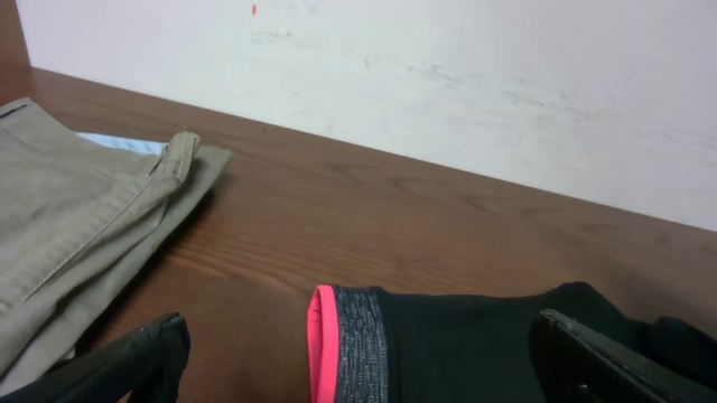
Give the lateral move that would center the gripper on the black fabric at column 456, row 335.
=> 8.2 cm right.
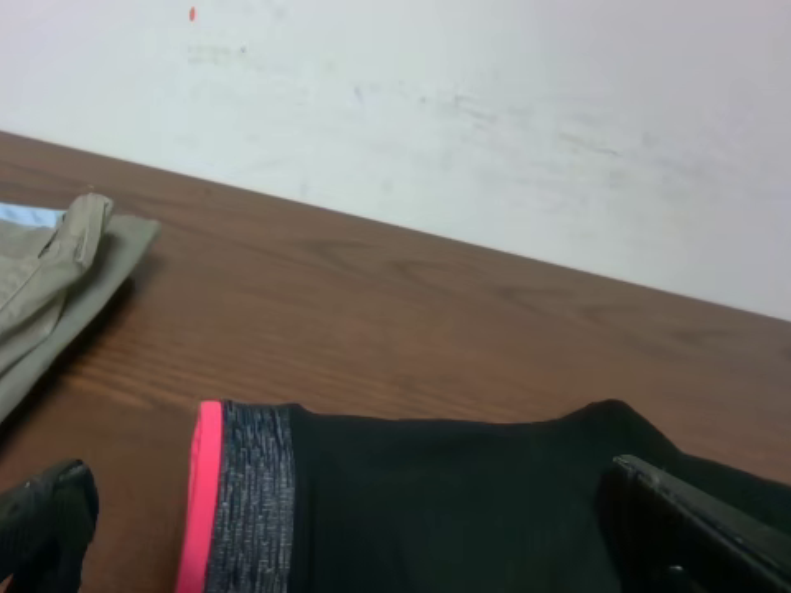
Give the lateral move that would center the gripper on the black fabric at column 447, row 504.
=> 5.1 cm right.
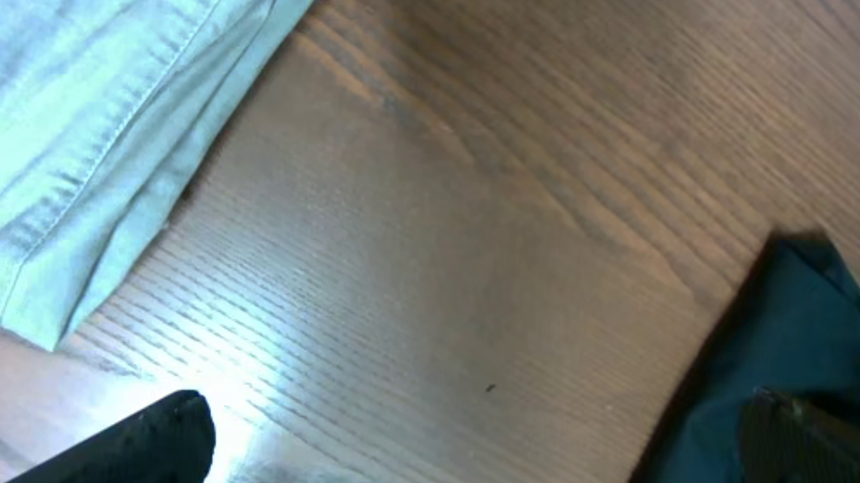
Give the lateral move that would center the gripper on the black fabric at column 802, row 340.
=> 20.7 cm right.
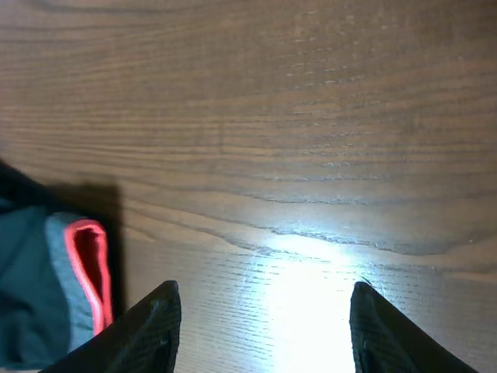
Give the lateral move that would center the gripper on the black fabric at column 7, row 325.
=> 29.6 cm left.
